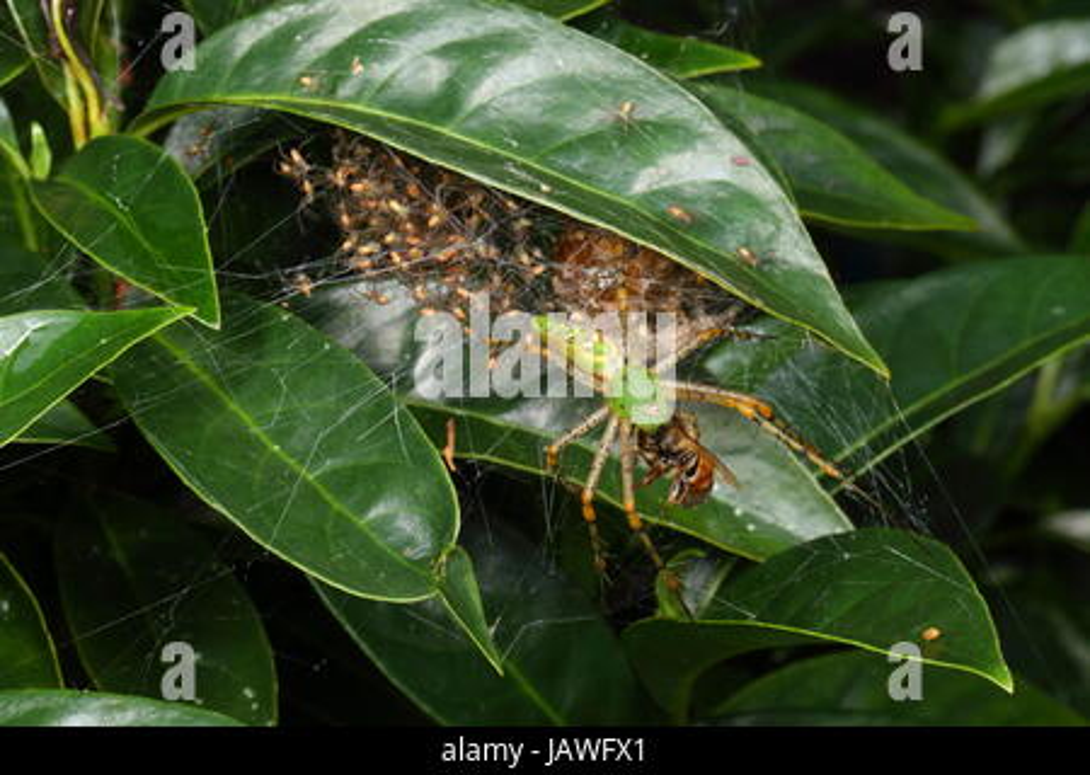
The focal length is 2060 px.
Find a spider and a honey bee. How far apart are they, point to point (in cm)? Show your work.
Spider: at (655, 422), depth ≈ 23.0 cm
Honey bee: at (681, 461), depth ≈ 22.8 cm
Offset across the image ≈ 0.5 cm
Depth offset = 23.0 − 22.8 = 0.2 cm
Total distance = √(offset across the image² + depth offset²) = √(0.5² + 0.2²) = 0.5 cm
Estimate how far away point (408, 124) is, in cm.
20.8
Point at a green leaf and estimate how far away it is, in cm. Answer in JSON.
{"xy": [543, 420], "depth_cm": 23.2}
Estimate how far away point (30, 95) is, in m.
0.243
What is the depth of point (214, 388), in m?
0.216
